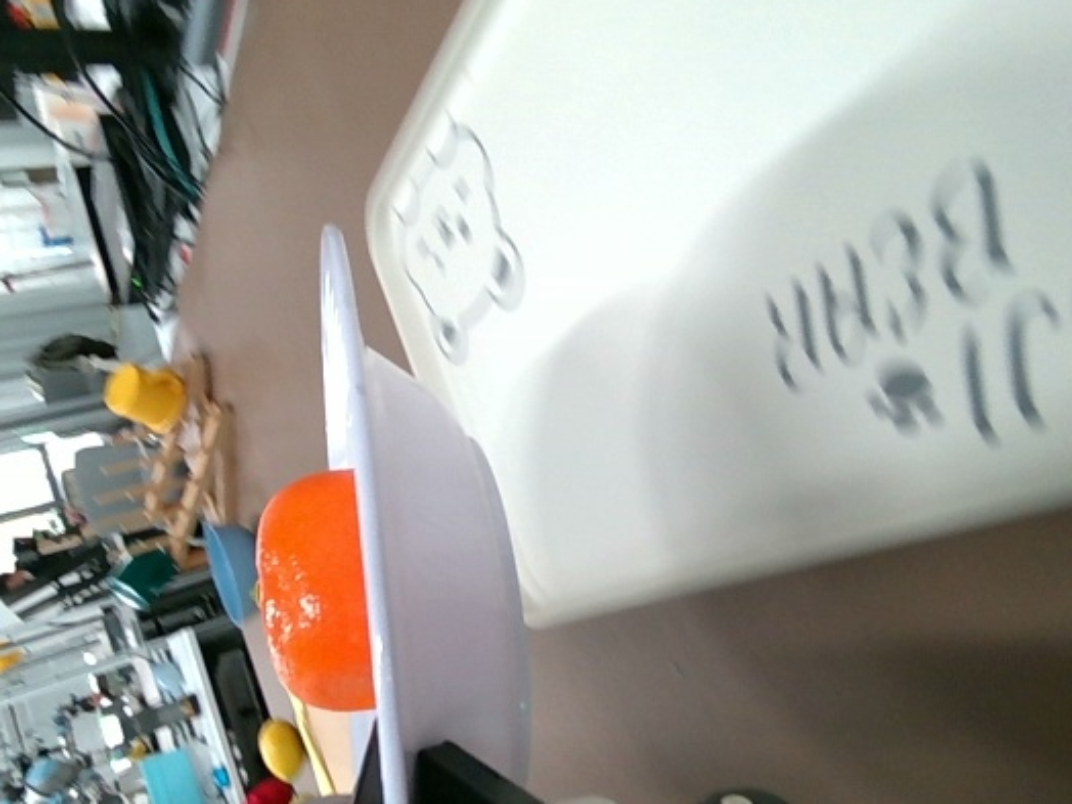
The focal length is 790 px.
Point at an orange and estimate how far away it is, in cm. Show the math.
Pixel: (307, 532)
Edge pixels: (301, 479), (323, 707)
Size in pixels = √((323 − 301)² + (707 − 479)²) = 229 px
Physical size ≈ 5.8 cm
Depth = focal length × physical size / size in pixels = 790 × 5.8 / 229 = 20.0 cm
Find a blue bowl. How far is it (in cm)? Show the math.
Pixel: (232, 547)
Edge pixels: (229, 527), (234, 623)
Size in pixels = √((234 − 229)² + (623 − 527)²) = 96 px
Physical size ≈ 12.4 cm
Depth = focal length × physical size / size in pixels = 790 × 12.4 / 96 = 102.0 cm
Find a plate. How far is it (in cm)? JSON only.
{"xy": [449, 649], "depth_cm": 14.5}
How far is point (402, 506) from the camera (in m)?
0.14
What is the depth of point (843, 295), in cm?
23.9
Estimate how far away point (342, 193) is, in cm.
53.5
